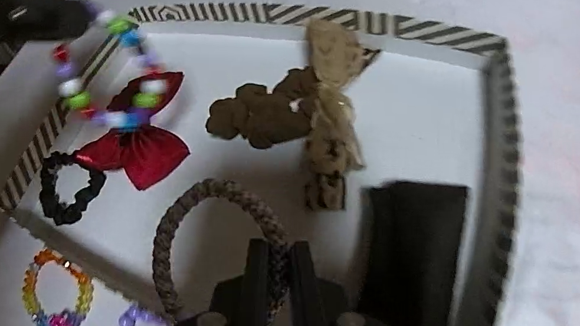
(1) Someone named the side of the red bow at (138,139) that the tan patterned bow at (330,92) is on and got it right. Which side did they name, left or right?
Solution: right
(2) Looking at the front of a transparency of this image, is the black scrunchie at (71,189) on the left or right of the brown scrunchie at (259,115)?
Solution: left
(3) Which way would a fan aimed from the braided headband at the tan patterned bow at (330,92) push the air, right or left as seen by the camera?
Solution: right
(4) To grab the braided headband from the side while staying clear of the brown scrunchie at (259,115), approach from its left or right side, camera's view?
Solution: left
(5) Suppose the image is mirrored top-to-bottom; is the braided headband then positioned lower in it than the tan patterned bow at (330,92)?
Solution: no
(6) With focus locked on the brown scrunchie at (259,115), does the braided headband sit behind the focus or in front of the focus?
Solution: in front of the focus
